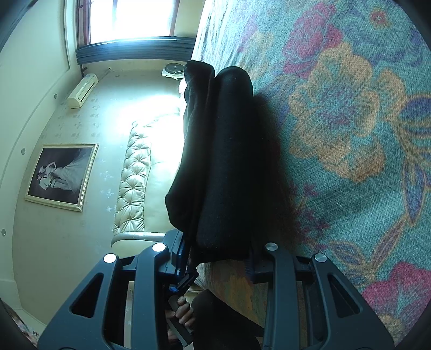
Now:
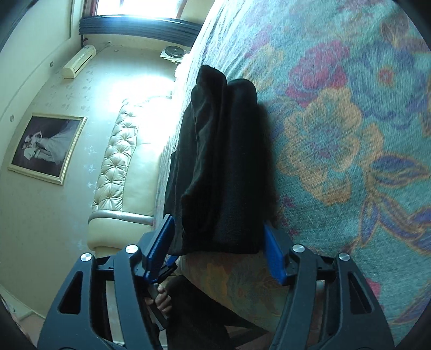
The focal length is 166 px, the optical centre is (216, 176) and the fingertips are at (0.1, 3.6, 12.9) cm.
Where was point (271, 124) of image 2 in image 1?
[276, 107]
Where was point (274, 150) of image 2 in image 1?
[283, 135]
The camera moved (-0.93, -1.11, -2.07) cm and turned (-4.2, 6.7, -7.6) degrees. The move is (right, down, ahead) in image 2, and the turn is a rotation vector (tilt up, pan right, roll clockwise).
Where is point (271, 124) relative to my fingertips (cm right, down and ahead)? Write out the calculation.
In image 1: (276, 107)
Lens distortion: too large to triangulate
Estimated depth ~ 14.5 cm
Right of the camera ~ 5.2 cm
Down from the camera ~ -4.9 cm
Offset = (right, down, depth) - fingertips = (5.2, -4.9, 14.5) - (0.1, 3.6, 12.9) = (5.1, -8.5, 1.6) cm
Is that point where the fingertips would close? no
